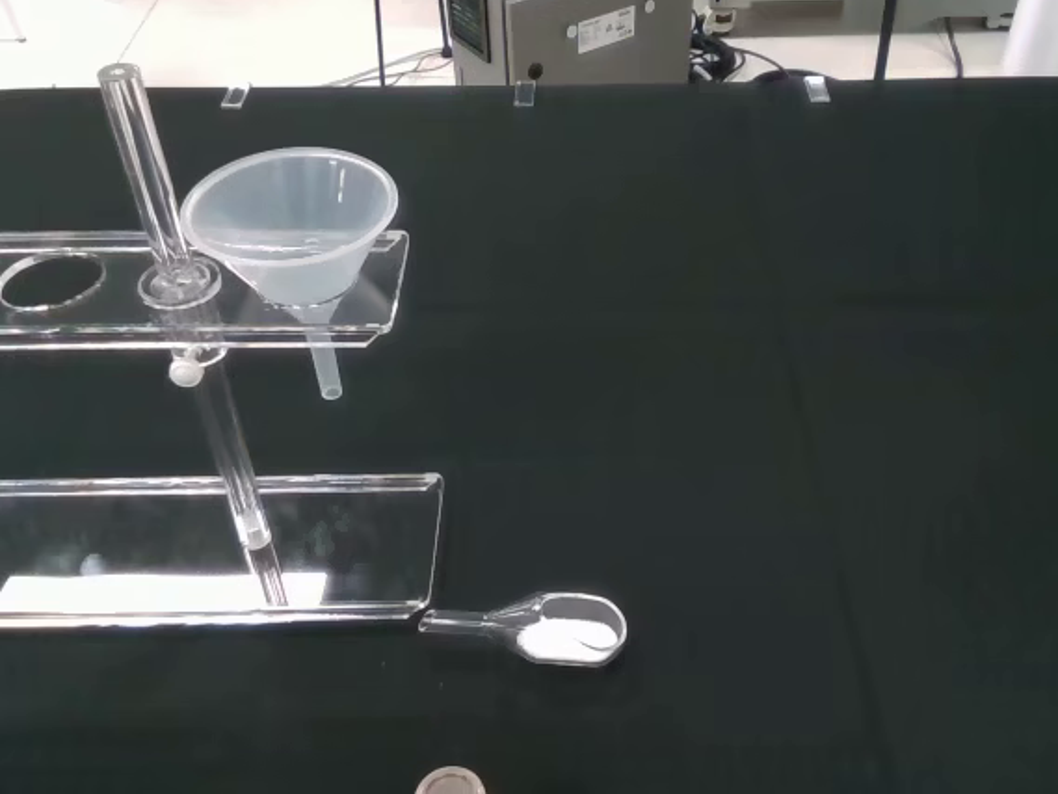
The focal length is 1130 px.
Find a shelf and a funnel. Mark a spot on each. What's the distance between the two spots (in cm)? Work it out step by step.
Shelf: pixel (103, 313), depth ≈ 49.9 cm
Funnel: pixel (290, 227), depth ≈ 51.7 cm
Difference across the image ≈ 8.6 cm
Depth difference = 51.7 - 49.9 = 1.8 cm
Straight-line distance = √(difference across the image² + depth difference²) = √(8.6² + 1.8²) = 8.8 cm
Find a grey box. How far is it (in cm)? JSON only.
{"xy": [558, 12], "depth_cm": 177.4}
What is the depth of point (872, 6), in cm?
229.9
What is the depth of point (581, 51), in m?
1.842
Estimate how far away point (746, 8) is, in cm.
252.5
